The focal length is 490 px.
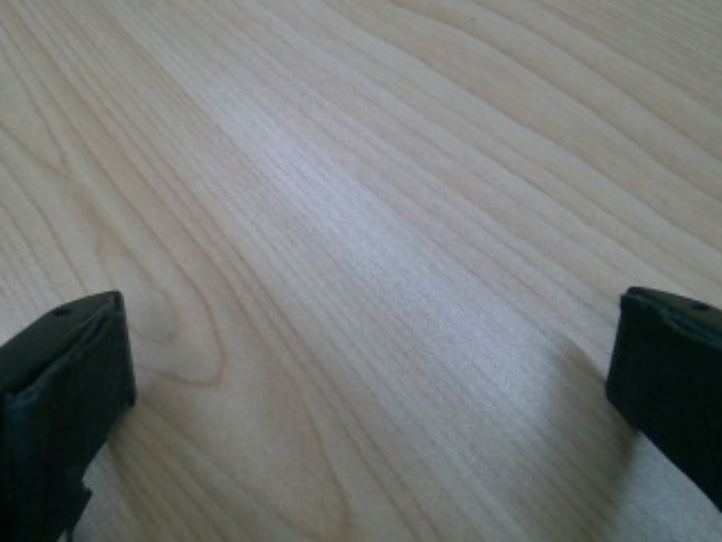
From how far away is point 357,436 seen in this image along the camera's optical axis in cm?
9.2

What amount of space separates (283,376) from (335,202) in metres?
0.043

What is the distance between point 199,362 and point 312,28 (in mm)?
103

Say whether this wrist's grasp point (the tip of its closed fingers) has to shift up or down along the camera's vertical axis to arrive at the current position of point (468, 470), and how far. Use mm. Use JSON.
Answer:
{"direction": "down", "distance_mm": 30}

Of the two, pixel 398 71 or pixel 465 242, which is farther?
pixel 398 71

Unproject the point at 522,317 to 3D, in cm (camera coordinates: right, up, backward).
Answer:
(3.3, -1.0, -10.5)

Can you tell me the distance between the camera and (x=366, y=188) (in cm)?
11.8

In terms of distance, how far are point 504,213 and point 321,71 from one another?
64 mm

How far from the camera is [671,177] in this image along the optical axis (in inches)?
4.93

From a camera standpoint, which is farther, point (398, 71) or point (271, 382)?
point (398, 71)

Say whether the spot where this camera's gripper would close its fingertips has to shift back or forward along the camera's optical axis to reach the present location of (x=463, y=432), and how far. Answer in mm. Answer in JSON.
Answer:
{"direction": "back", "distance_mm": 19}

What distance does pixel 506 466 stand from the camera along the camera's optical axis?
0.092 metres

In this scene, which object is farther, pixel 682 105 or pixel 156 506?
pixel 682 105

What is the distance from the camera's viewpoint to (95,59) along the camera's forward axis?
133 millimetres

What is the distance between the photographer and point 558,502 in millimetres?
90

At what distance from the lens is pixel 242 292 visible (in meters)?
0.103

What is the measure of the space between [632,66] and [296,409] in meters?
0.131

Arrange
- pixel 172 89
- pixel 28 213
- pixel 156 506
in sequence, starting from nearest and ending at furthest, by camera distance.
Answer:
pixel 156 506
pixel 28 213
pixel 172 89

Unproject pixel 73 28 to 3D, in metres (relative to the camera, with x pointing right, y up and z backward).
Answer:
(-0.085, 0.072, -0.138)

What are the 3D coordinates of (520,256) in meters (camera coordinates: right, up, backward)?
(0.035, 0.003, -0.112)

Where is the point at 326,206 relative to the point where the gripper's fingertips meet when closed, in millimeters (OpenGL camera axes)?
(-9, 22, -2)

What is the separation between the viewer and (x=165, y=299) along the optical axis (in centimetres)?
10.1

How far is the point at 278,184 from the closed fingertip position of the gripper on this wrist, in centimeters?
3.4

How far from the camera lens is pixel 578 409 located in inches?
3.83

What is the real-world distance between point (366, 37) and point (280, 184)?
0.057 meters

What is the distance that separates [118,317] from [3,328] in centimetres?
4.4

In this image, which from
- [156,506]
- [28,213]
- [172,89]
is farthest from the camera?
[172,89]
